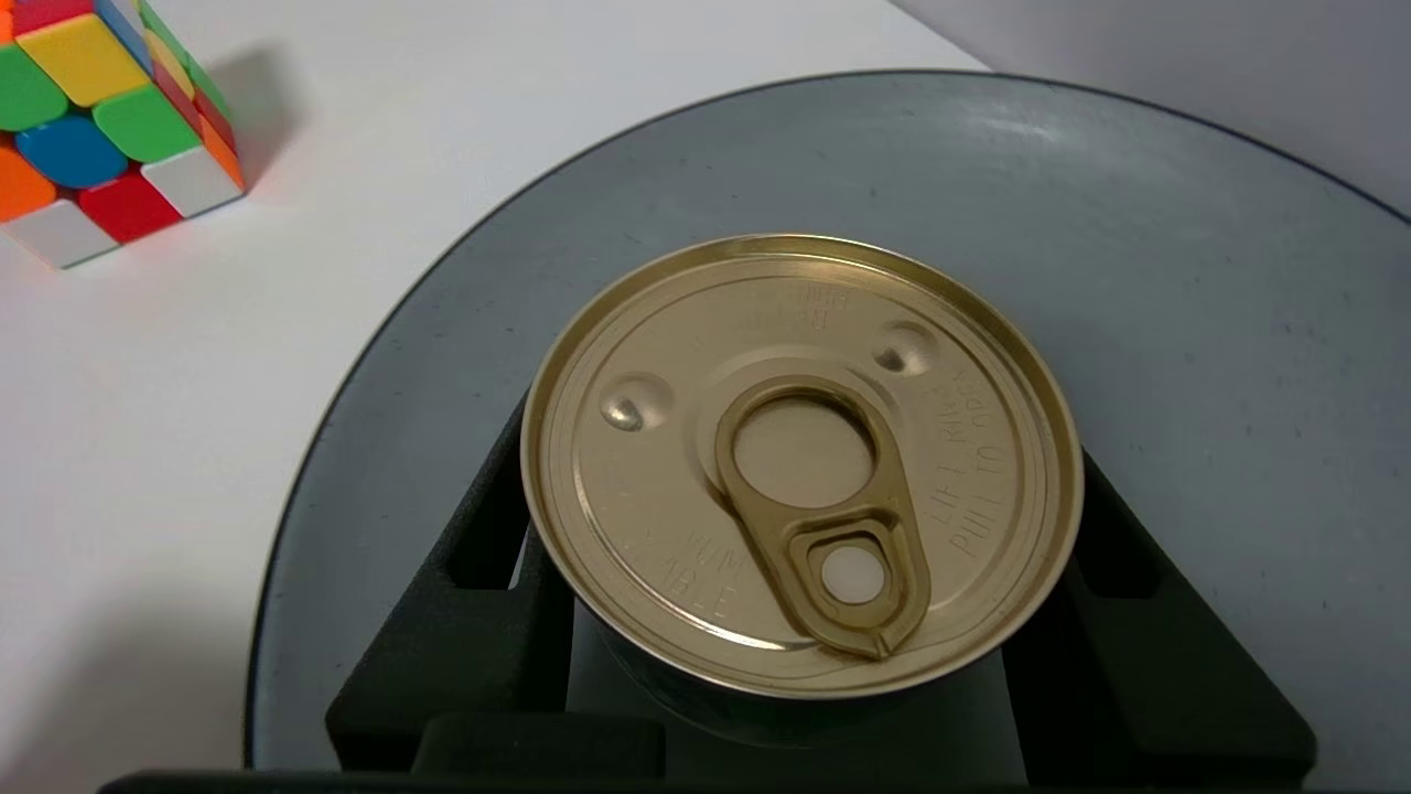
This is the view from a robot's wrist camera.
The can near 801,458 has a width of 0.071 m.
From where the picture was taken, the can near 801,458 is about 0.094 m away.
